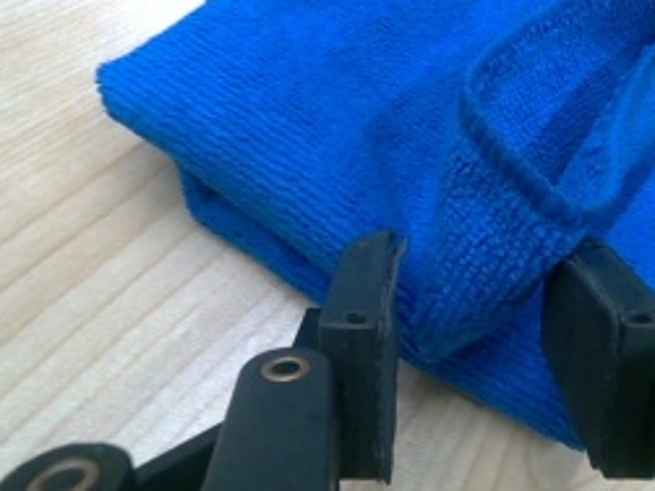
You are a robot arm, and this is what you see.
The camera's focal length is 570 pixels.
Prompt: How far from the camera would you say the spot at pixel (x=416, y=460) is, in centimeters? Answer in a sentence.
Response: Seen from the camera, the spot at pixel (x=416, y=460) lies at a depth of 12.1 cm.

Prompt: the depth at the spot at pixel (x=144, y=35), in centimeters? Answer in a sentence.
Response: From where the picture was taken, the spot at pixel (x=144, y=35) is about 18.3 cm away.

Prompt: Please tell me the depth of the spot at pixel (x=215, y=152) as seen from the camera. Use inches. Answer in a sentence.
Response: Measured from the camera, the spot at pixel (x=215, y=152) is 5.1 in away.

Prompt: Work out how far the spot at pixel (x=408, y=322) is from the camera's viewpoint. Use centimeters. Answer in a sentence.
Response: In this image, the depth of the spot at pixel (x=408, y=322) is roughly 9.6 cm.

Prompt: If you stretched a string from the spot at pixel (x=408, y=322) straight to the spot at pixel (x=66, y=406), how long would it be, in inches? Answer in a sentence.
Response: The Euclidean distance from the spot at pixel (x=408, y=322) to the spot at pixel (x=66, y=406) measures 3.1 in.

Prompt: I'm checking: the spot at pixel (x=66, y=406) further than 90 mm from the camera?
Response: Yes.

